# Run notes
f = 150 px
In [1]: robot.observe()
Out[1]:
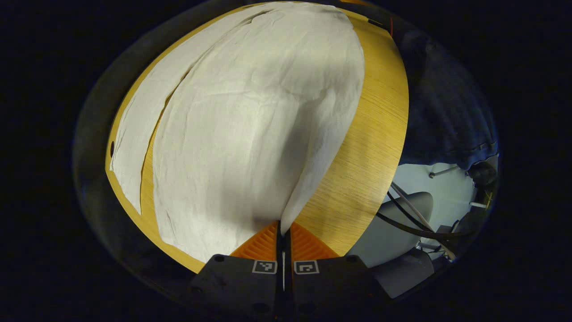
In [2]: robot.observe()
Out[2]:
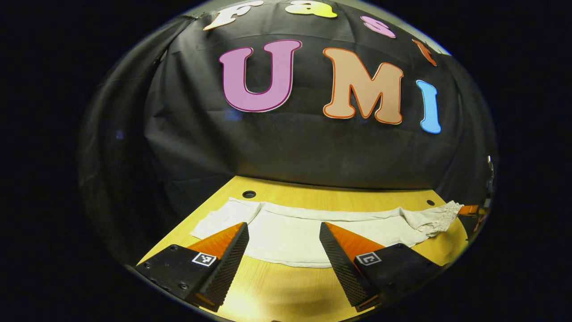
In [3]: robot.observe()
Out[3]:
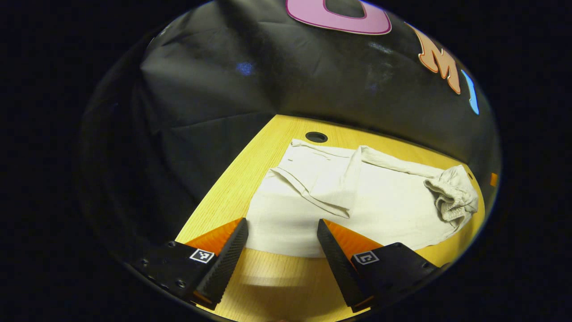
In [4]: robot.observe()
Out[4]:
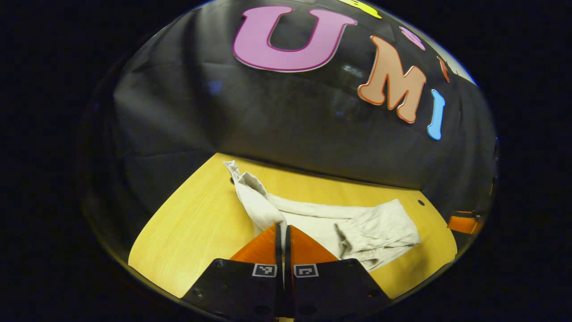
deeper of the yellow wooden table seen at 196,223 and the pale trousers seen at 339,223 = pale trousers
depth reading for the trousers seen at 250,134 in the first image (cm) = 16.2
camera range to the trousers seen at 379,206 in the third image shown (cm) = 16.9
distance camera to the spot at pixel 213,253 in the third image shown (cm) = 7.2
